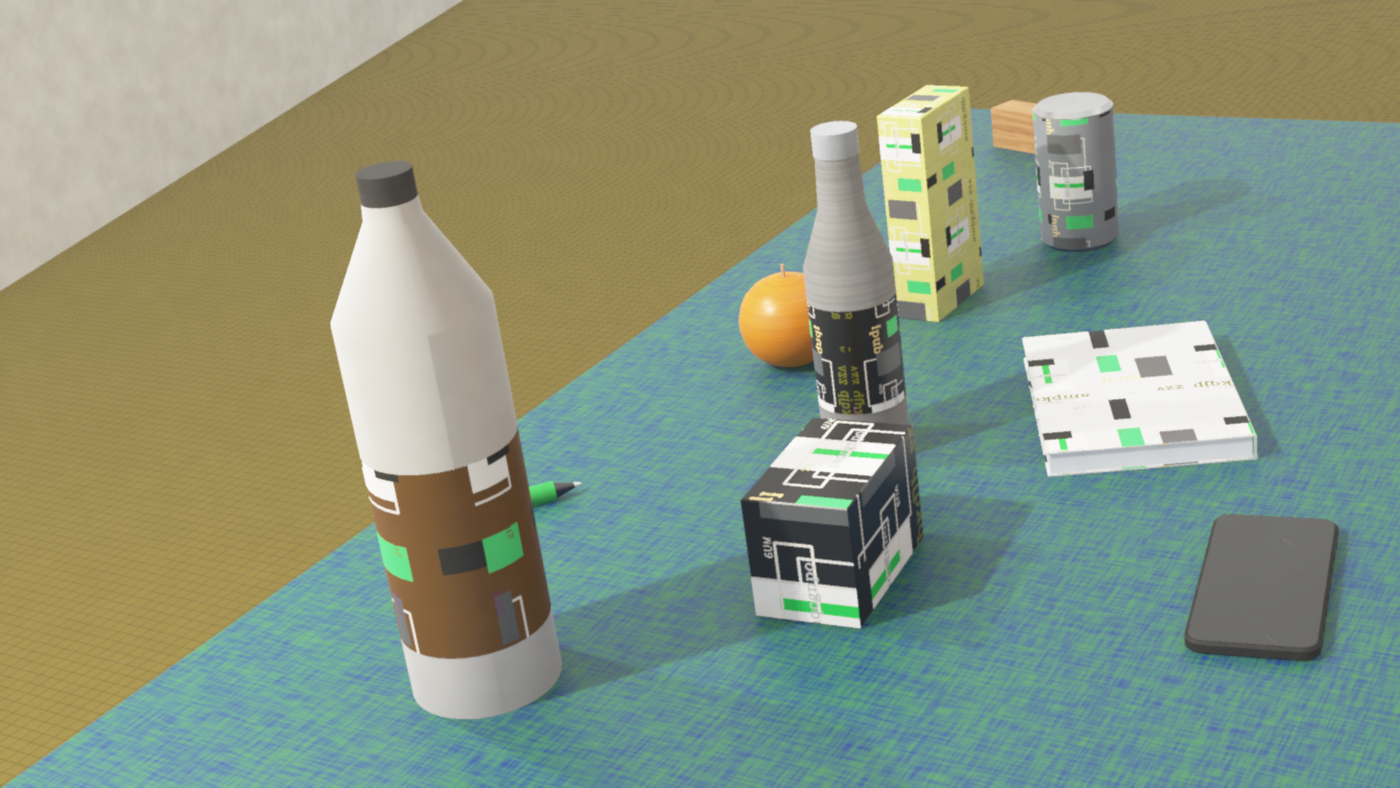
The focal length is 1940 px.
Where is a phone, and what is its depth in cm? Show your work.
Position in the image: (1263, 588)
Edges: (1199, 577), (1329, 595)
Size in pixels = sqrt((1329 - 1199)**2 + (595 - 577)**2) = 131 px
Physical size ~ 7.2 cm
Distance = focal length * physical size / size in pixels = 1940 * 7.2 / 131 = 106.6 cm
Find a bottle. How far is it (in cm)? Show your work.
Position in the image: (851, 291)
Edges: (805, 279), (893, 270)
Size in pixels = sqrt((893 - 805)**2 + (279 - 270)**2) = 88 px
Physical size ~ 5.8 cm
Distance = focal length * physical size / size in pixels = 1940 * 5.8 / 88 = 127.9 cm
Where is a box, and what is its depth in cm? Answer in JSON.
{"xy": [833, 521], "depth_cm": 110.4}
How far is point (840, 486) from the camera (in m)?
1.123
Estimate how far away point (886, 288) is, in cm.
127.7
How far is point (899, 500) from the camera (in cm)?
117.3
